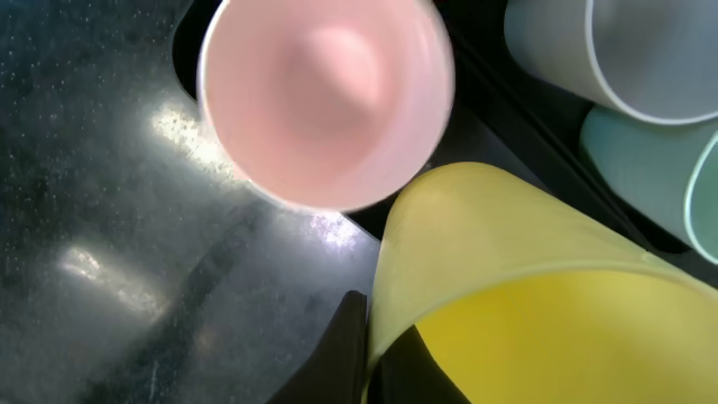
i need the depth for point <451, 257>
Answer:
81 mm.
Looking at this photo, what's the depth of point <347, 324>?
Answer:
82 mm.
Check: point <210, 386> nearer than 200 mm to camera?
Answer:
No.
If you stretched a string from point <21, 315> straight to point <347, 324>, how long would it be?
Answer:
256 mm.
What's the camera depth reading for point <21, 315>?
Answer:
227 mm.
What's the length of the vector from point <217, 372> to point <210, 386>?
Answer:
14 mm.
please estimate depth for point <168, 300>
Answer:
232 mm.
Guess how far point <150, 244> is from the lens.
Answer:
219 mm.
